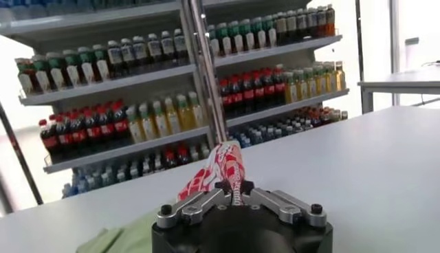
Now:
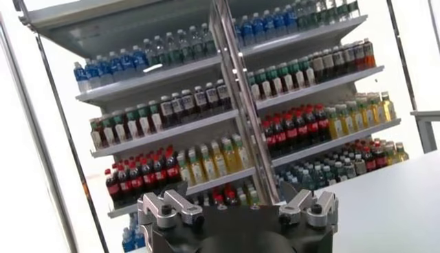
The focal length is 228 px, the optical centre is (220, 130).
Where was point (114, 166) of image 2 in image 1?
[52, 117]
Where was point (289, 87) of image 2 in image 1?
[250, 46]
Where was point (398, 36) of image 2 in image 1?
[358, 5]
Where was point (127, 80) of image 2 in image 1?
[65, 16]
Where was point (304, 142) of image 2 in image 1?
[259, 104]
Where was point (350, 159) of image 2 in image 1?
[300, 124]
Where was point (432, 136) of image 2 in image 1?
[371, 106]
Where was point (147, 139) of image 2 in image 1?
[91, 88]
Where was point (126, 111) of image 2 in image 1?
[65, 53]
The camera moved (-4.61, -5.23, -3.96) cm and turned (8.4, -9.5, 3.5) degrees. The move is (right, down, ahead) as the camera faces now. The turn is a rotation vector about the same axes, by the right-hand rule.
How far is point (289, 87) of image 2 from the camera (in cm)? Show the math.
Match in image 1: (250, 46)
Lens distortion: small
Without the rotation = (250, 46) rotated by (-8.4, 9.5, -3.5) degrees = (283, 77)
Disparity in y = 77 - 87 = -10 px
Pixels from centre = 77 - 130 = -53 px
Depth = (focal length * move down - pixels from centre * move ahead) / disparity = (228 * (-5.23) - (-53) * (-3.96)) / (-10) = (-1192.44 - 209.88) / (-10) = -1402.32 / (-10) = 140.2 cm
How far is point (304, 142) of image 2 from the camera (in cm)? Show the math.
Match in image 1: (259, 104)
Lens distortion: small
Without the rotation = (259, 104) rotated by (-8.4, 9.5, -3.5) degrees = (298, 134)
Disparity in y = 134 - 142 = -8 px, too small to triangulate
Depth by eye ≈ 139.2 cm
